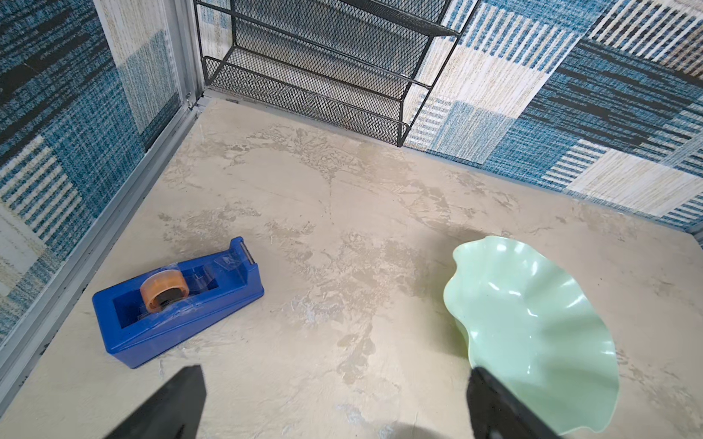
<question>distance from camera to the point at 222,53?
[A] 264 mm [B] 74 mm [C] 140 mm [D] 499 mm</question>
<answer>[D] 499 mm</answer>
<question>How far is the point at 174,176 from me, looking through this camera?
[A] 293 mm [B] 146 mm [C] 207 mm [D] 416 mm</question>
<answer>[D] 416 mm</answer>
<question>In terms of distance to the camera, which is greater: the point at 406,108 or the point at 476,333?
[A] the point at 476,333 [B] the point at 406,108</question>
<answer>[B] the point at 406,108</answer>
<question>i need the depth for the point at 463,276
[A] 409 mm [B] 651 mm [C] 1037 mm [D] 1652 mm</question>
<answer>[A] 409 mm</answer>
